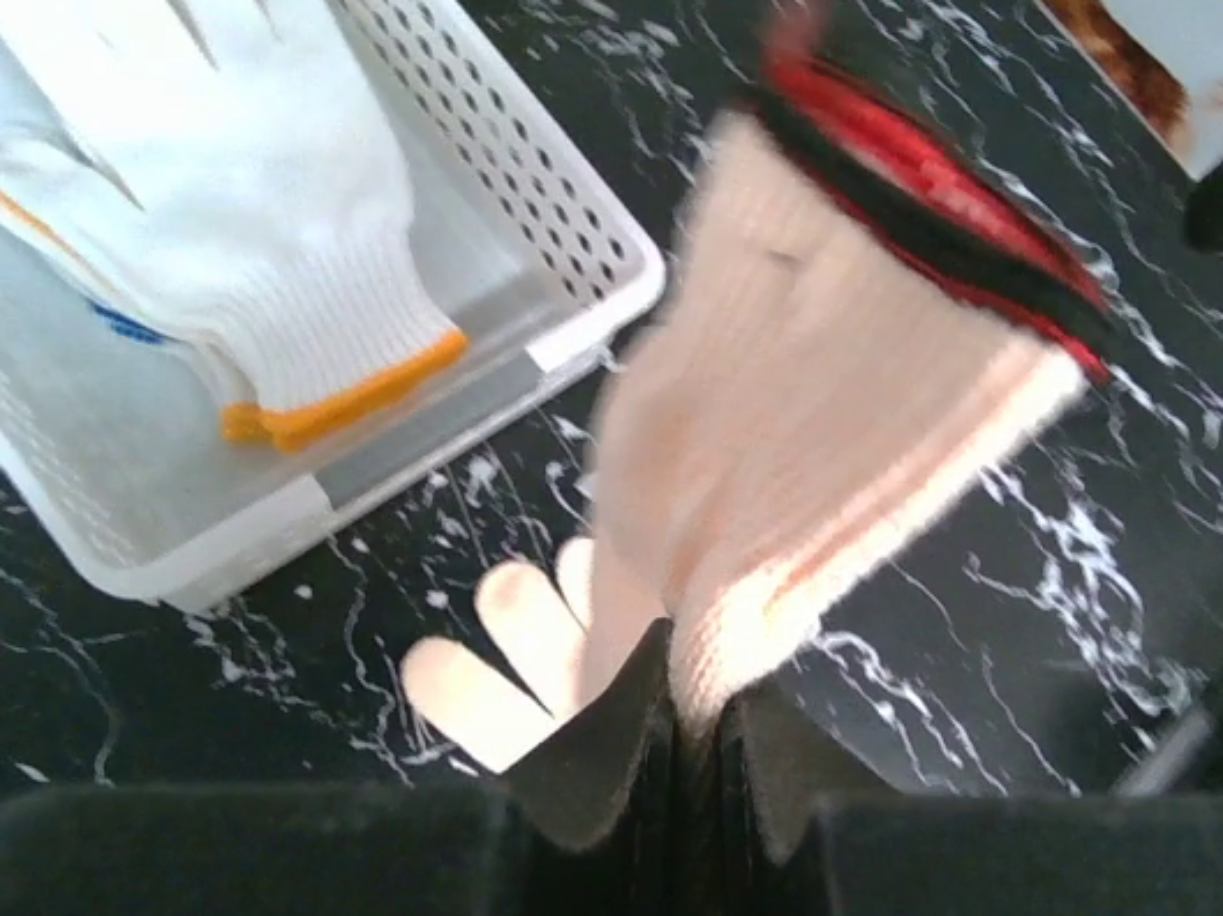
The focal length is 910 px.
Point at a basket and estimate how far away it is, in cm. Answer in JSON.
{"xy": [169, 514], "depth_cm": 33.2}
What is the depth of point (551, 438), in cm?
38.6
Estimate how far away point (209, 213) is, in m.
0.341
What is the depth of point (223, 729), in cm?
32.0
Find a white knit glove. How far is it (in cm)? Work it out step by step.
Pixel: (241, 197)
Edges: (68, 242), (371, 93)
Span in the image = sqrt((371 - 68)^2 + (242 - 93)^2) = 338 px
Real span ≈ 12.5 cm
Distance from the camera = focal length * real span / span in the image = 910 * 12.5 / 338 = 33.7 cm
